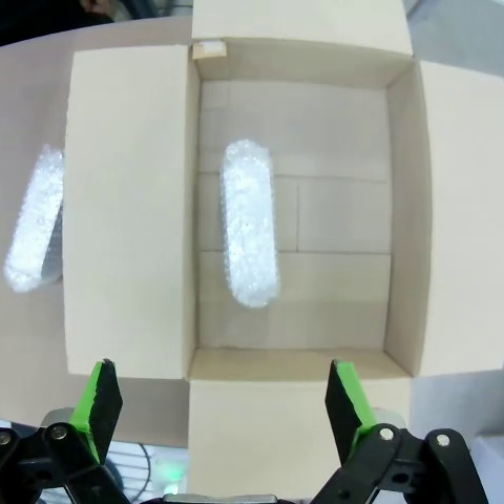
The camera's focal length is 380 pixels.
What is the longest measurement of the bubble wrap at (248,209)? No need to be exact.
17 cm.
